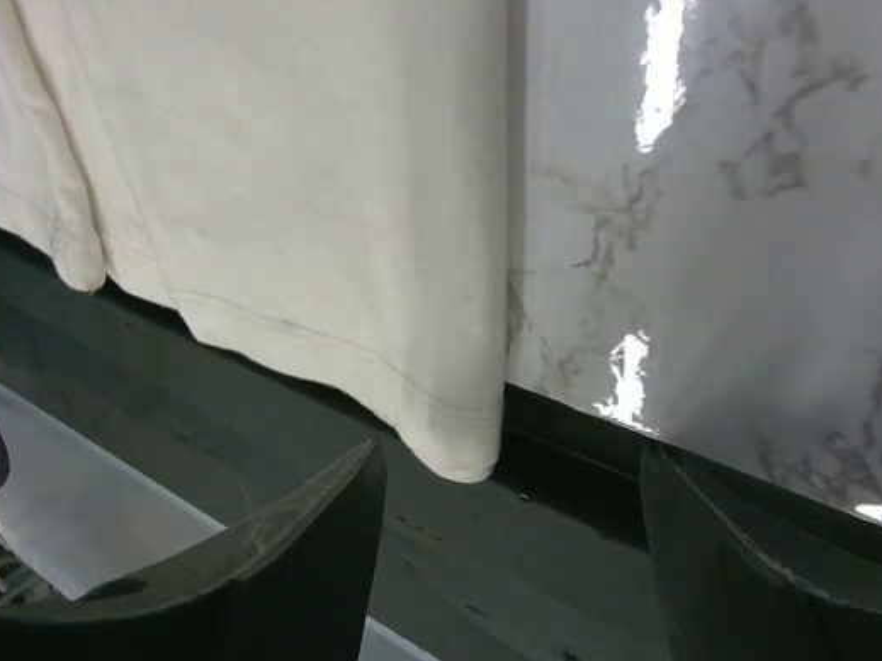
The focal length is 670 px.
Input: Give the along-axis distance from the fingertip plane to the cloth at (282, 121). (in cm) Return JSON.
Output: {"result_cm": 5.3}
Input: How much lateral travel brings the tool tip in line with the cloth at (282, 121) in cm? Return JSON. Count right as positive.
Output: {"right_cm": -4.9}
